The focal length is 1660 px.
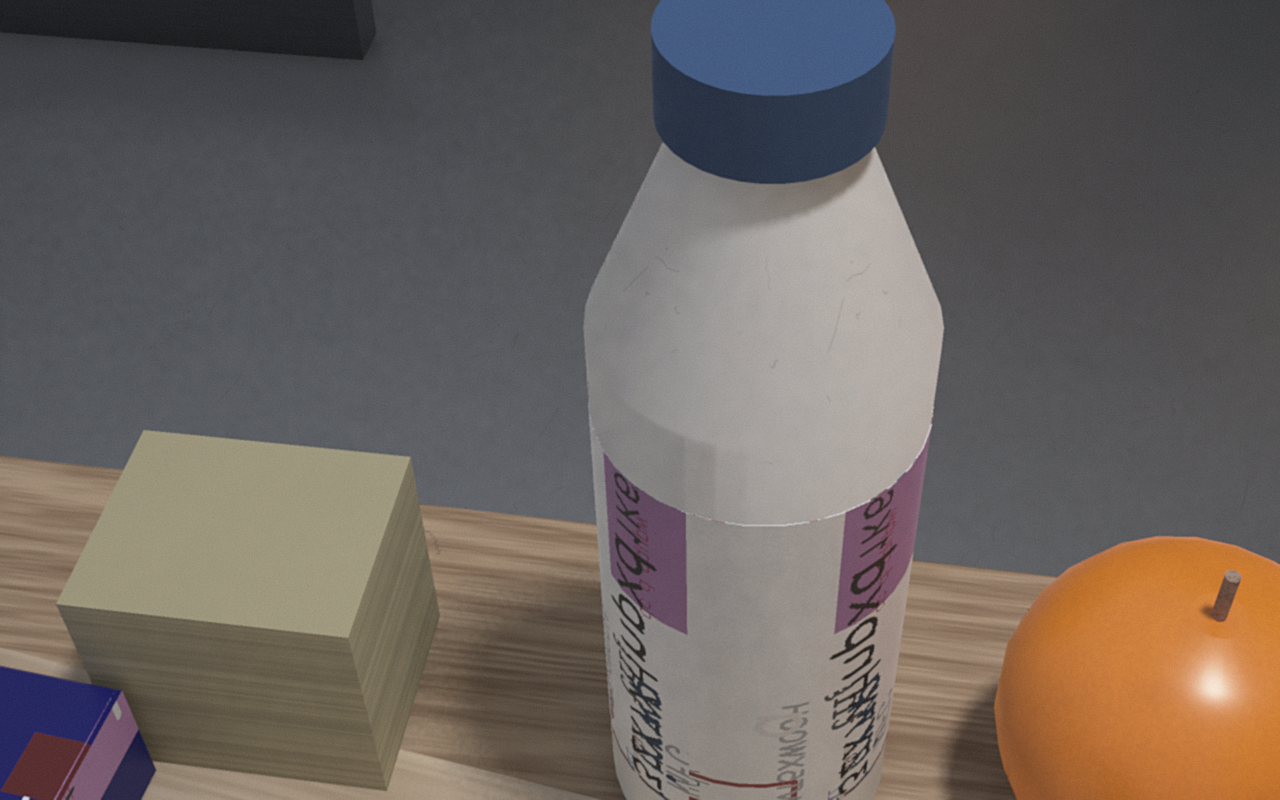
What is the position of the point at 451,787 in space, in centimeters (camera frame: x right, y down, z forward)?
(-3.6, 7.3, 31.4)

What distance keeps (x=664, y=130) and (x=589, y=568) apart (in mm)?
161

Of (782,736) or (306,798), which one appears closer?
(782,736)

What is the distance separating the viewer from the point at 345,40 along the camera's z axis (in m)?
1.866

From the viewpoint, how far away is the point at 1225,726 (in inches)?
10.08

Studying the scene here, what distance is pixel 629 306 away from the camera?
0.224 m

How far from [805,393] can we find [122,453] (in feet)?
4.385

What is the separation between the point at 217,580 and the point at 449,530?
0.261 feet

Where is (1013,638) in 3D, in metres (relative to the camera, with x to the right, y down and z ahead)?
(0.065, 0.042, 0.290)

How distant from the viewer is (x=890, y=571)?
25.4 cm

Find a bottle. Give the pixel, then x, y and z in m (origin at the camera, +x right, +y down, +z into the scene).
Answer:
[760, 411], at (0.016, 0.002, 0.219)

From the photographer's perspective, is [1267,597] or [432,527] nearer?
[1267,597]

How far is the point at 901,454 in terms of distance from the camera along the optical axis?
9.21 inches

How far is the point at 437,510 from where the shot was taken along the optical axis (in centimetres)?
36.5

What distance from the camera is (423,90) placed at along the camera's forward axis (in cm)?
184.1

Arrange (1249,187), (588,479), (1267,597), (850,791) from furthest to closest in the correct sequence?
(1249,187) → (588,479) → (850,791) → (1267,597)

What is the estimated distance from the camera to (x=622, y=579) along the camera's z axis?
25.9 centimetres

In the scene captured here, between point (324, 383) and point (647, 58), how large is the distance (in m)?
0.592
